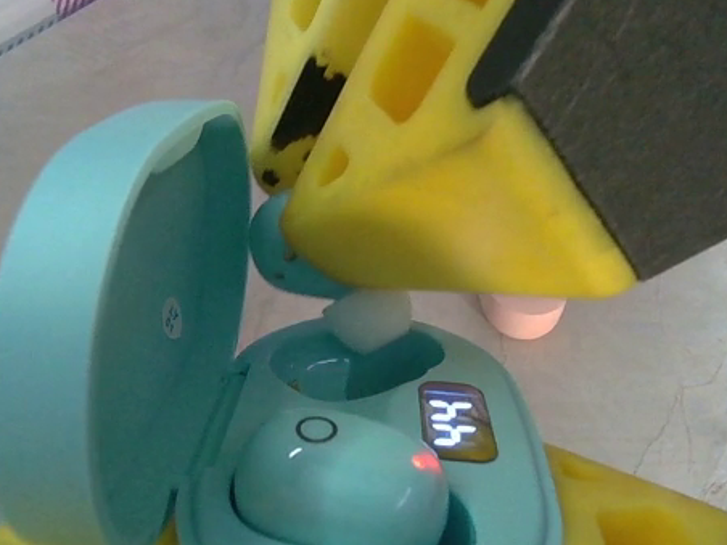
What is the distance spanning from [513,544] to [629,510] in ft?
0.059

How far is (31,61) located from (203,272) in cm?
52.0

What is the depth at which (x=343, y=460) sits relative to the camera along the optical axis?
5.9 centimetres

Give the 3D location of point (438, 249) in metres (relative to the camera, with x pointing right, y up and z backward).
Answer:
(0.008, 0.002, -0.067)

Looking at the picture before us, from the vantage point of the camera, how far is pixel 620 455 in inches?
10.77

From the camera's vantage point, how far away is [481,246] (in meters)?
0.064

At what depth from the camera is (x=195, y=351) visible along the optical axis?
3.27 inches

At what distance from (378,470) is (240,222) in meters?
0.046

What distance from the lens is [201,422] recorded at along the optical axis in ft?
0.244

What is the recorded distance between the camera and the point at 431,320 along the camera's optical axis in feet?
1.081

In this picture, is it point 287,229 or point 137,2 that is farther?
point 137,2

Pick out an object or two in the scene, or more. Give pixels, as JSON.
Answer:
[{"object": "teal charging case", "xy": [102, 340]}]

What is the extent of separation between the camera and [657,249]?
0.063 meters

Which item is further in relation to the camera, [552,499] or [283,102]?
[283,102]

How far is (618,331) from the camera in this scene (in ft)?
1.046

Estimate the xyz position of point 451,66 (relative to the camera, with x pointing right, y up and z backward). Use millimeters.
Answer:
(7, 18, -53)

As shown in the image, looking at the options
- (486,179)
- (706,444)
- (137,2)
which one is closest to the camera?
(486,179)
